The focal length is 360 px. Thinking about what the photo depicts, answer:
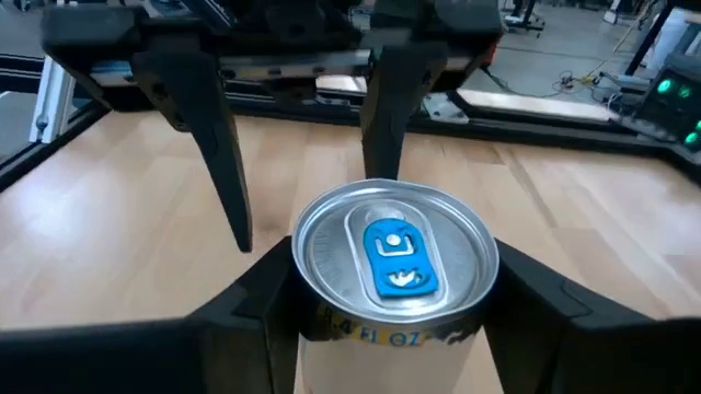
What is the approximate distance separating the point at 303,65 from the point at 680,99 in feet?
10.970

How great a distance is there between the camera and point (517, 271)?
0.262ft

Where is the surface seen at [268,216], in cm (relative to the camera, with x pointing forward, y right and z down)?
(29.7, -6.7, 1.8)

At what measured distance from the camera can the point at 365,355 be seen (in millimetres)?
81

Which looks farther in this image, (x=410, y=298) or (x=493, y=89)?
(x=493, y=89)

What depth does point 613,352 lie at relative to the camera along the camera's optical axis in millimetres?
52

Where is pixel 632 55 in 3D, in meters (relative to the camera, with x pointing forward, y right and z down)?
(3.478, 2.805, -1.378)

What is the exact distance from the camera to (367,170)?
16.8 centimetres

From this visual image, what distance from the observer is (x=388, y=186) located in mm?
110

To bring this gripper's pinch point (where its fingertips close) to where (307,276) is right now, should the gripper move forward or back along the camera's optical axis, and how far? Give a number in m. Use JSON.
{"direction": "back", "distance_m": 0.026}

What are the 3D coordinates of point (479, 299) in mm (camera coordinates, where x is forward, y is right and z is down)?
(80, 29, 24)

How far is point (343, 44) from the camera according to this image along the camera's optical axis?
154 mm

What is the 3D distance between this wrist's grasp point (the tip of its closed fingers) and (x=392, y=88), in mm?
75

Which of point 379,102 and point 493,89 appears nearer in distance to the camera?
point 379,102

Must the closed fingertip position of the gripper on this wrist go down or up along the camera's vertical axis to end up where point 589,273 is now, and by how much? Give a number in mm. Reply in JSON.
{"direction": "down", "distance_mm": 45}

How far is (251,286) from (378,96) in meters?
0.103

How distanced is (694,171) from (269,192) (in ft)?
1.654

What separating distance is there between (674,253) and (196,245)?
40.9 cm

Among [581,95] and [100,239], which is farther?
[581,95]

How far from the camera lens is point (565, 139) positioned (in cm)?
46.6

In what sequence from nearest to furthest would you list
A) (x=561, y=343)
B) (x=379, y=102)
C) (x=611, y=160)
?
(x=561, y=343)
(x=379, y=102)
(x=611, y=160)

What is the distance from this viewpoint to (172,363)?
0.038 m

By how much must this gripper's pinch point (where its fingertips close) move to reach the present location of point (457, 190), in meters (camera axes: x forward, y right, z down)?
(0.248, 0.098, -0.022)

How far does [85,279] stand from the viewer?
22.8 centimetres

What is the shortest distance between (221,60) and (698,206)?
19.74 inches

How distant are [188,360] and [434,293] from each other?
0.185 feet

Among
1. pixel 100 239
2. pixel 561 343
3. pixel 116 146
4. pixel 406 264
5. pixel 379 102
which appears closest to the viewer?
pixel 561 343
